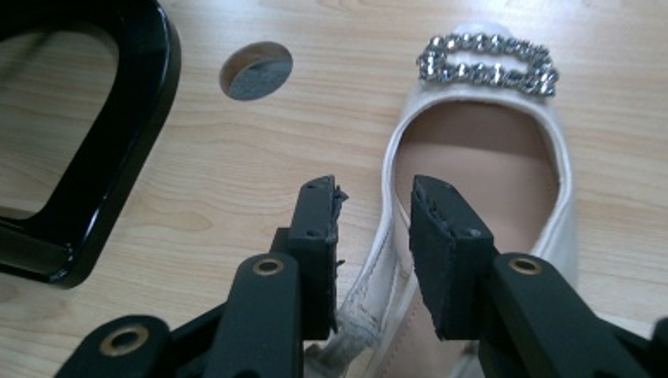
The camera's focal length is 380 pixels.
What's the additional depth of the spot at x=12, y=311 compared with the rhinestone buckle at x=485, y=63?
a: 4.4 centimetres b: 7.5 centimetres

a: 4.4 centimetres

Please determine how far apart the cream flat shoe at x=480, y=154 and the rhinestone buckle at x=485, y=63 are.
a: 2.0 centimetres b: 4.4 centimetres c: 9.5 centimetres

b: 4.4 centimetres

Is the distance from the camera to the cream flat shoe at x=480, y=154 greater than the distance to the spot at x=636, y=304?
a: Yes b: No

a: Yes

Which is the more distant of the spot at x=611, y=130 and the spot at x=334, y=59?
a: the spot at x=334, y=59 b: the spot at x=611, y=130

a: the spot at x=334, y=59

So is the spot at x=639, y=19 further from the camera than 10 centimetres, would you say?
a: Yes b: No

a: Yes

How much distance separates the camera from the spot at x=99, y=299?
a: 41.9 centimetres b: 19.4 centimetres c: 9.0 centimetres

b: 19.4 centimetres

Work out how far the spot at x=173, y=275 is from the camera's viewpoint.
a: 19.1 centimetres b: 12.6 centimetres

a: 19.1 centimetres

